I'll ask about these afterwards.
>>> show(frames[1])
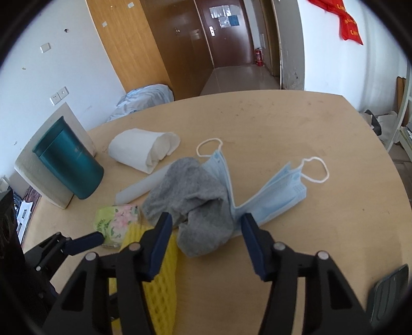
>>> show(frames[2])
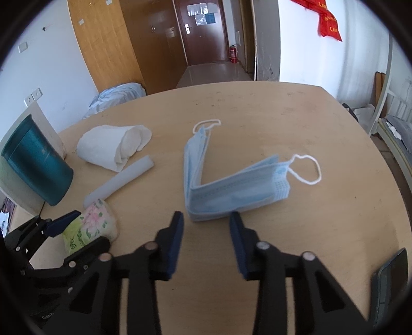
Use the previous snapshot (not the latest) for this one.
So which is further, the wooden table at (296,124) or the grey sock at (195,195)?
the wooden table
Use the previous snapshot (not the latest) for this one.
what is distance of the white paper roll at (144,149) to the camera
approx. 21.0 centimeters
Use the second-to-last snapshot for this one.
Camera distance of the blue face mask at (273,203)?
approx. 13.1 centimeters
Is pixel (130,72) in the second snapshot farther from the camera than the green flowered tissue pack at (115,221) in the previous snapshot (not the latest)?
yes
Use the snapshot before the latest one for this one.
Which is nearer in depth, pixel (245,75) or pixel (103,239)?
pixel (103,239)
